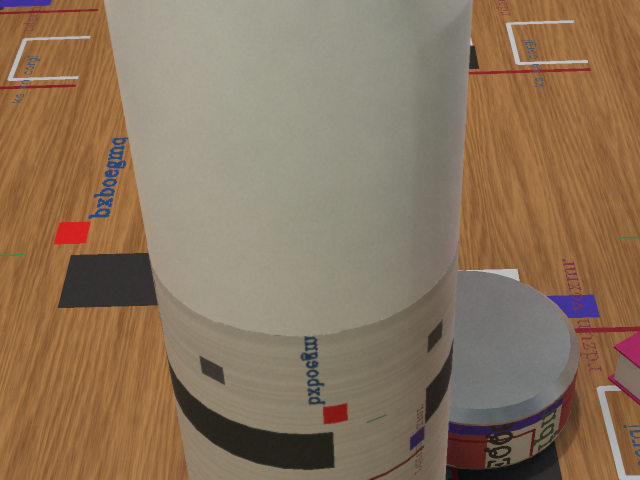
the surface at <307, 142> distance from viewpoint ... 25 cm
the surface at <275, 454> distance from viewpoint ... 32 cm
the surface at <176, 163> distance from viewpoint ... 26 cm
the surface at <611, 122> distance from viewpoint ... 62 cm
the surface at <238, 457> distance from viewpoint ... 33 cm
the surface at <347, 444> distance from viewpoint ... 32 cm
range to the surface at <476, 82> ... 65 cm
